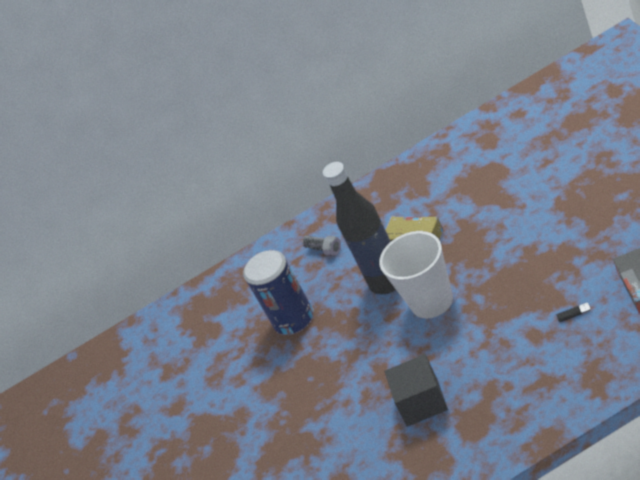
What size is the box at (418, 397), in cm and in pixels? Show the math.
True size ≈ 8.1 cm
Edge pixels: (404, 362), (427, 418)
Size in pixels = √((427 - 404)² + (418 - 362)²) = 61 px
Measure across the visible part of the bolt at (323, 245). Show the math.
True size ≈ 6.0 cm
Edge pixels: (303, 245), (340, 245)
Size in pixels = 340 - 303 = 37 px
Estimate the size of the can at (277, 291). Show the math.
True size ≈ 13.2 cm
Edge pixels: (257, 254), (299, 330)
Size in pixels = √((299 - 257)² + (330 - 254)²) = 87 px
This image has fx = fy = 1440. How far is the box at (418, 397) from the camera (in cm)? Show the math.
Depth = focal length · true size / size in pixels = 1440 · 8.1 / 61 = 191.2 cm
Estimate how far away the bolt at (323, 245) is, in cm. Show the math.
Depth = focal length · true size / size in pixels = 1440 · 6.0 / 37 = 233.5 cm
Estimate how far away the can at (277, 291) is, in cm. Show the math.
Depth = focal length · true size / size in pixels = 1440 · 13.2 / 87 = 218.5 cm
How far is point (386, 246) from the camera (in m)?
2.090
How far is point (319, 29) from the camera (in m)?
2.407
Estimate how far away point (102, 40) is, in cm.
226.4
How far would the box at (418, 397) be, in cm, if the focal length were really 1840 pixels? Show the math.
Depth = focal length · true size / size in pixels = 1840 · 8.1 / 61 = 244.3 cm
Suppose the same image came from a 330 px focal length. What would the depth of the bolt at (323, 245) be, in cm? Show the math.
Depth = focal length · true size / size in pixels = 330 · 6.0 / 37 = 53.5 cm
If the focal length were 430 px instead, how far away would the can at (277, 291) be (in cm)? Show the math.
Depth = focal length · true size / size in pixels = 430 · 13.2 / 87 = 65.2 cm
